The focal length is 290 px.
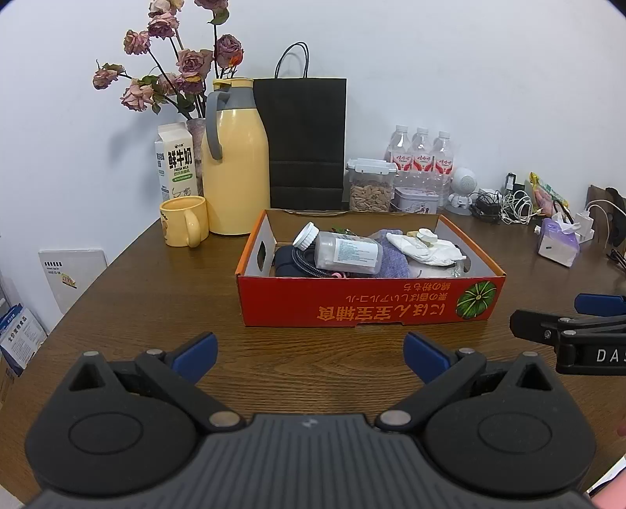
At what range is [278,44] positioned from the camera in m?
0.595

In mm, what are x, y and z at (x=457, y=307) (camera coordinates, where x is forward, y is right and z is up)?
(326, 180, -57)

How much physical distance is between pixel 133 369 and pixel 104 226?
38.81 inches

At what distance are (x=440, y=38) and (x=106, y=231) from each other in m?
1.202

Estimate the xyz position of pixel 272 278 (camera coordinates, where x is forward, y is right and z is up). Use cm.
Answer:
(29.8, -4.0, -1.8)

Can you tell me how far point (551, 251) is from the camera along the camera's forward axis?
500 millimetres

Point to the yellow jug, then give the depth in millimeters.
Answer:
(235, 172), 514 millimeters

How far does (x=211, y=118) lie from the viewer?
1.413ft

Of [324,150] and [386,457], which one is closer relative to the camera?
[386,457]

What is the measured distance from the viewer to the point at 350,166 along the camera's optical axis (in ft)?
2.096

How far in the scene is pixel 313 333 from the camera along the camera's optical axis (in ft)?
1.068

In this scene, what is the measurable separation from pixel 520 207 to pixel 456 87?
1.324 ft

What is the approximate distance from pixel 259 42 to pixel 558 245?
878mm

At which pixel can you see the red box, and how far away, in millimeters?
(364, 302), 315 millimeters

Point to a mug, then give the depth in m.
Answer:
[184,221], 0.495 m

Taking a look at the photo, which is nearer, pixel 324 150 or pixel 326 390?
pixel 326 390

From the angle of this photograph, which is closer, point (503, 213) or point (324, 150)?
point (324, 150)

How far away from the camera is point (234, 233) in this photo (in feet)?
1.851

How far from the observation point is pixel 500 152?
726mm

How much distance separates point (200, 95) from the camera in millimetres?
538
